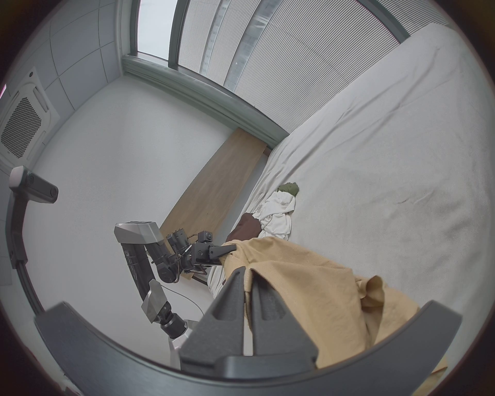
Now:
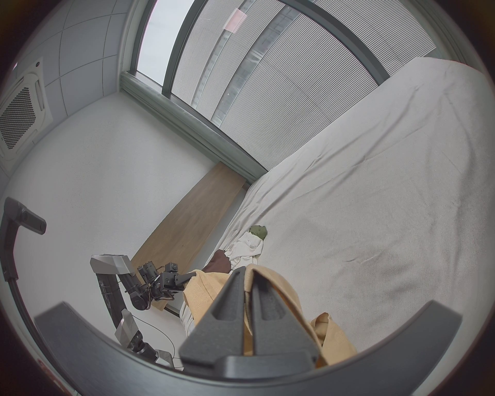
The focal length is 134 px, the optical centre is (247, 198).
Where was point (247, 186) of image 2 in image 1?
[268, 151]
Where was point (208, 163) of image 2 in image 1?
[226, 130]
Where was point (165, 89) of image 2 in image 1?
[171, 62]
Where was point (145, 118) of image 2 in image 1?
[155, 95]
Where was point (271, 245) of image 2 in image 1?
[305, 200]
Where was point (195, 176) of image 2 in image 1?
[214, 144]
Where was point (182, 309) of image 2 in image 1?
[210, 276]
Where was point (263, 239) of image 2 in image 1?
[295, 195]
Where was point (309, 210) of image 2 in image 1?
[346, 159]
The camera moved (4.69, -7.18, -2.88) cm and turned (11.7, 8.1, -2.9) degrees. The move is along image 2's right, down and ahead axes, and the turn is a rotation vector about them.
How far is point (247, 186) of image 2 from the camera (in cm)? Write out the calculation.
Match in image 1: (268, 151)
Lens distortion: small
Without the rotation = (268, 151) rotated by (-11.7, -8.1, 2.9) degrees = (250, 181)
Shift in y = 181 − 186 = -5 px, too small to triangulate
Depth by eye ≈ 159.8 cm
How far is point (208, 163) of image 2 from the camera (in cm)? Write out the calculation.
Match in image 1: (226, 130)
Lens distortion: too large to triangulate
Depth by eye ≈ 153.0 cm
